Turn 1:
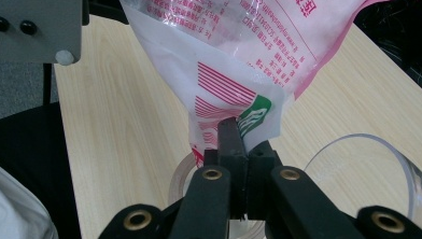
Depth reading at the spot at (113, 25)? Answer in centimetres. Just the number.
37.9
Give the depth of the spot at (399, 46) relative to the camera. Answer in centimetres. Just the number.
149.4
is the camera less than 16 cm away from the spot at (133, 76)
No
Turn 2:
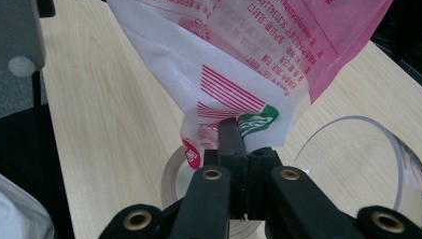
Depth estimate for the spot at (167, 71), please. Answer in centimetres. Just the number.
9.9
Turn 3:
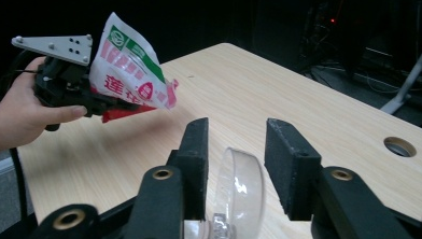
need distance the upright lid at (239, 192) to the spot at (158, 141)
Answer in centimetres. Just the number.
30.3
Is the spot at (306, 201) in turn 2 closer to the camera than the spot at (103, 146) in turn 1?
Yes
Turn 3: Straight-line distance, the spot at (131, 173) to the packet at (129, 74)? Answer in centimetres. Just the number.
15.5
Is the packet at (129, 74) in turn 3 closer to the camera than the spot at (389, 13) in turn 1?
Yes
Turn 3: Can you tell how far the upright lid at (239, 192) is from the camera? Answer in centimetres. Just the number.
14.0
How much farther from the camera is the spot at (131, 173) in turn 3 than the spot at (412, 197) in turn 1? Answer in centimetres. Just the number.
28.2
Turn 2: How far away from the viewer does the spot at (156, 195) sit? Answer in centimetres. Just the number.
24.5
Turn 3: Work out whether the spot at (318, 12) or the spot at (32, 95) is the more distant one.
spot at (318, 12)
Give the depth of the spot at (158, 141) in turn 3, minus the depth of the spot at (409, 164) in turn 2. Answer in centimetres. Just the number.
32.9
